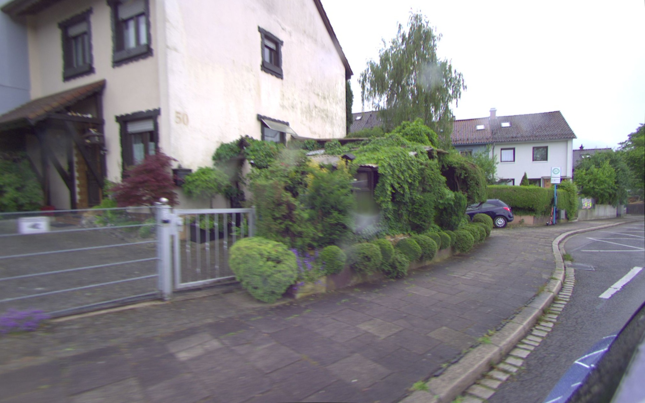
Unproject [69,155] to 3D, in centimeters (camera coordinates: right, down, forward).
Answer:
(-688, -110, 922)

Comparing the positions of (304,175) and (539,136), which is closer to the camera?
(304,175)

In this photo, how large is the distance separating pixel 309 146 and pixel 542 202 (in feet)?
47.2

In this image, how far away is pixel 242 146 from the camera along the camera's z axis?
809 centimetres

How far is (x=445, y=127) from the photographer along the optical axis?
2469 centimetres

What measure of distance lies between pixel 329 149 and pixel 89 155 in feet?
21.8

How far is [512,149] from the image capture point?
30579 mm

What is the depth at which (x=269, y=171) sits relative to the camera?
265 inches

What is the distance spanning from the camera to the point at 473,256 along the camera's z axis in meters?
7.97

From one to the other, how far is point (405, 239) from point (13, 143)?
997cm

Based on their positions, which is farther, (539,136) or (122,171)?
(539,136)

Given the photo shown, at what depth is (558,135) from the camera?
93.6 feet

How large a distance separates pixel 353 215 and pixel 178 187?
4.07 m

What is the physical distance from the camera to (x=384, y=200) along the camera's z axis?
262 inches

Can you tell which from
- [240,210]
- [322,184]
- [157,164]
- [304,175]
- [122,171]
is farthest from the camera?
[122,171]

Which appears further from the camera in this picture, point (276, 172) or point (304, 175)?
point (276, 172)

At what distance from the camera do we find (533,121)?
31.7 metres

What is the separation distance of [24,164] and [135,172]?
14.0ft

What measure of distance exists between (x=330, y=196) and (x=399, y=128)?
728cm

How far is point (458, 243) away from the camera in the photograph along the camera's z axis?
8051 mm

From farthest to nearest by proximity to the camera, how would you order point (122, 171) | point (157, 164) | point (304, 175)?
1. point (122, 171)
2. point (157, 164)
3. point (304, 175)

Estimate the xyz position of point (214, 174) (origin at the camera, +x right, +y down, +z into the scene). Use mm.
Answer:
(-2247, -479, 7228)

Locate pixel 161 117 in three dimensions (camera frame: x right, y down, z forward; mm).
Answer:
(-3423, -1679, 7272)
